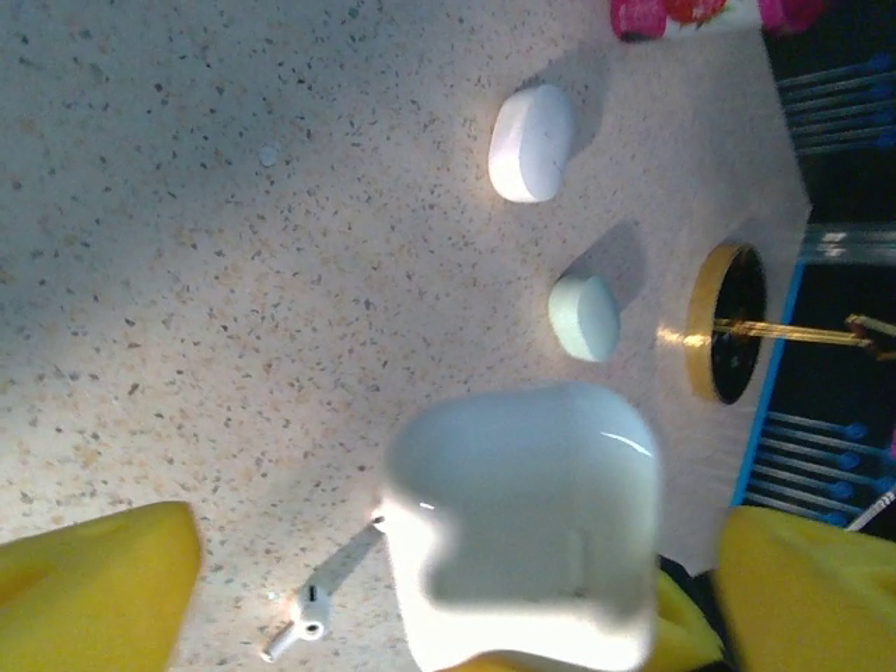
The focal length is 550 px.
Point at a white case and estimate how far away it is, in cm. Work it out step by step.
Position in the image: (532, 140)
Endpoints: (516, 202), (546, 83)
Size in pixels = √((546 - 516)² + (202 - 83)²) = 123 px
Actual size ≈ 5.9 cm
Distance = focal length × actual size / size in pixels = 550 × 5.9 / 123 = 26.4 cm
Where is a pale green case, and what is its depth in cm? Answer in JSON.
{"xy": [584, 315], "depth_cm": 31.7}
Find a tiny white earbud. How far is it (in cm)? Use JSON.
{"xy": [301, 622], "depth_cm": 22.1}
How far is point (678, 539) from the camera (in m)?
0.529
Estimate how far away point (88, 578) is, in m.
0.067
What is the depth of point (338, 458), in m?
0.239
